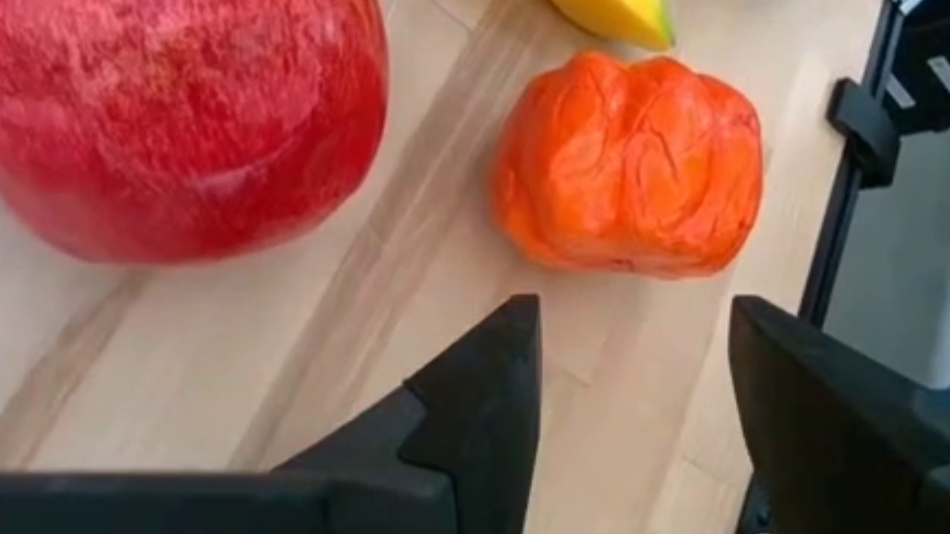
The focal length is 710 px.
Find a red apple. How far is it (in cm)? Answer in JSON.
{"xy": [149, 46], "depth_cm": 10.7}
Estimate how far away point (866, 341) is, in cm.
181.0
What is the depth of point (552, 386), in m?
0.228
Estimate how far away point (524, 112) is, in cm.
19.0
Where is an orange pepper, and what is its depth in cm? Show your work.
Location: (628, 162)
Edge pixels: (499, 152), (761, 176)
Apparent size = sqrt((761 - 499)^2 + (176 - 152)^2) = 263 px
Physical size: about 7.0 cm
Distance = focal length * physical size / apparent size = 710 * 7.0 / 263 = 18.9 cm
